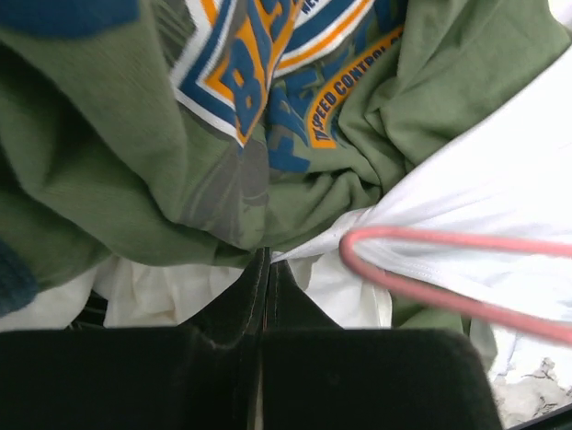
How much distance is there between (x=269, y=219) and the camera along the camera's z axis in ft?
0.472

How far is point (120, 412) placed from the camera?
0.097 feet

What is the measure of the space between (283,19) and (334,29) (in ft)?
0.135

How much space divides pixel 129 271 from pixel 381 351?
0.179 m

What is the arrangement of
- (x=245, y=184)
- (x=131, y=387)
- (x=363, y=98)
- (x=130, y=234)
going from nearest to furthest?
(x=131, y=387)
(x=130, y=234)
(x=245, y=184)
(x=363, y=98)

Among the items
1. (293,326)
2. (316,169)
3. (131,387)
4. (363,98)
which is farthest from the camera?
(363,98)

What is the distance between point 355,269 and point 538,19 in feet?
0.495

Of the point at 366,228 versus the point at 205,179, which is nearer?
the point at 205,179

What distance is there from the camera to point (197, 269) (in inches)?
7.08

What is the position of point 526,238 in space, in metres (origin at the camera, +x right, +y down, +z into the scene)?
(0.121, 0.012, 0.177)

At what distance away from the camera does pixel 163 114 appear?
0.072 meters

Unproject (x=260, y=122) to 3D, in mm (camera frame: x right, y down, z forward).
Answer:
(-11, -38, 150)

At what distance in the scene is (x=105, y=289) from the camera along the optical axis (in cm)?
19.0

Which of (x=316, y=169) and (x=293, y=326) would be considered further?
(x=316, y=169)

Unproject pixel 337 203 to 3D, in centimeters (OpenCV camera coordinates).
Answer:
(2.3, -0.5, 16.3)

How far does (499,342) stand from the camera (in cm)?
22.3

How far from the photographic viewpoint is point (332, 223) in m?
0.166

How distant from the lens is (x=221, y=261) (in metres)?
0.143

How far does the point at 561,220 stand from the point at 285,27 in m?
0.162

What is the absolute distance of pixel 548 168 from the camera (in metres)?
0.173

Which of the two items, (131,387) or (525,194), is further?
(525,194)

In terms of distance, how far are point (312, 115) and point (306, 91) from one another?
15 mm
